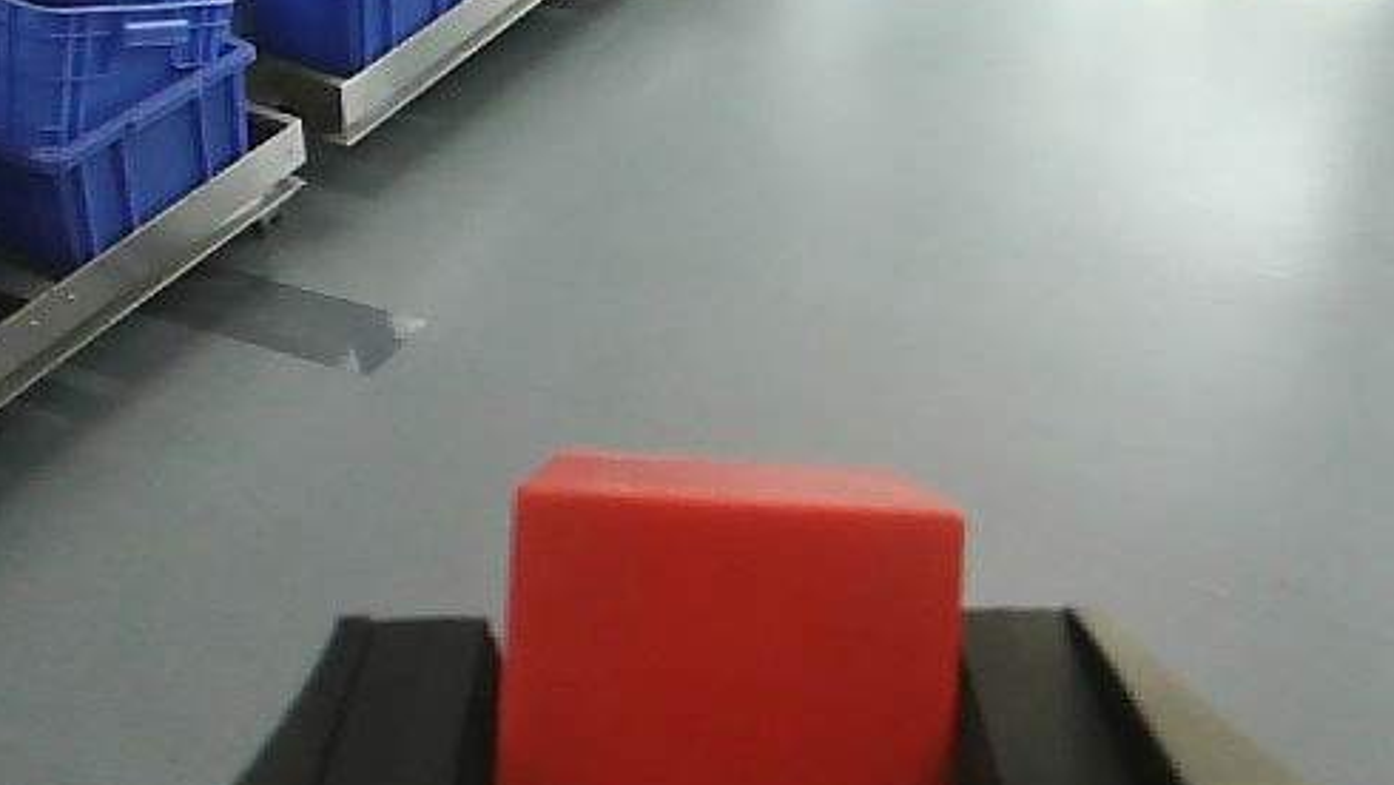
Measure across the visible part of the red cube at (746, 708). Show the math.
Actual size ≈ 3.3 cm
Opposite edges: (504, 695), (950, 720)
Size in the image = sqrt((950 - 504)^2 + (720 - 695)^2) = 447 px
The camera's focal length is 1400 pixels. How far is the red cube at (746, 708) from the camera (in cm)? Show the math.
Distance from the camera = focal length * actual size / size in the image = 1400 * 3.3 / 447 = 10.3 cm
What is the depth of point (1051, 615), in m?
0.115
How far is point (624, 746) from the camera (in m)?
0.103
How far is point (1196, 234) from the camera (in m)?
2.018
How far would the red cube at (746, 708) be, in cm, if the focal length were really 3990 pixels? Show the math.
Distance from the camera = focal length * actual size / size in the image = 3990 * 3.3 / 447 = 29.5 cm
